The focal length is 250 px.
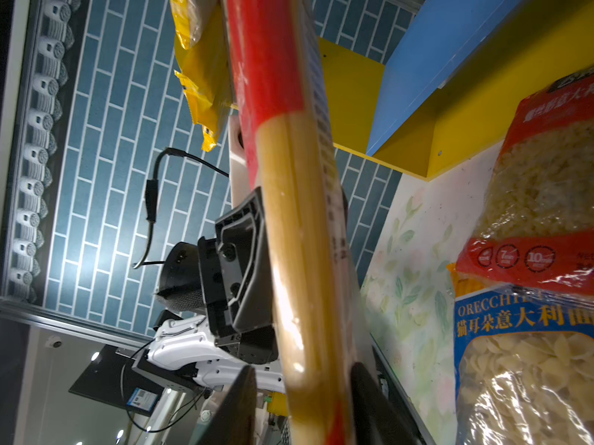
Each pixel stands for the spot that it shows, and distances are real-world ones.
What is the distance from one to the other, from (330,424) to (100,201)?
78.9 centimetres

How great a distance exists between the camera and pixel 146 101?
628 millimetres

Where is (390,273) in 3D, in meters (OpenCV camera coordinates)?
(0.204, 0.106, 0.546)

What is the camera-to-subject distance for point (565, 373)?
0.598ft

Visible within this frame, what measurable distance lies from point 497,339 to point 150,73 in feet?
2.611

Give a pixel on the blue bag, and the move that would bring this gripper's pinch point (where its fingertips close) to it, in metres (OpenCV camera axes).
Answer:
[537, 369], offset (0.194, 0.057, 0.104)

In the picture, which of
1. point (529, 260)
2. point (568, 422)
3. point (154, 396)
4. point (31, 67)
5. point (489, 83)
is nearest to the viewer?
point (568, 422)

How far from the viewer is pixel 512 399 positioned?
8.09 inches

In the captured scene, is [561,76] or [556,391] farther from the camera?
[561,76]

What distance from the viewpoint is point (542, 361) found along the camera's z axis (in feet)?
0.640

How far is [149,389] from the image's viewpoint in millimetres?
731

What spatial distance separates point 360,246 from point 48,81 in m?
0.863

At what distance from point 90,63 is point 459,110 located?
81.0 cm

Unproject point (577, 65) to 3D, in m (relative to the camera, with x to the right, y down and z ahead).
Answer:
(0.305, -0.160, 0.278)

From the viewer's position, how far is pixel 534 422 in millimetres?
189

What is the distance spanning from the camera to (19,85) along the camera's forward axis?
0.608 meters

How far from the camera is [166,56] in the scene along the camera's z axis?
61.7cm

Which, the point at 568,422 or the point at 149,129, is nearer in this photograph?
the point at 568,422
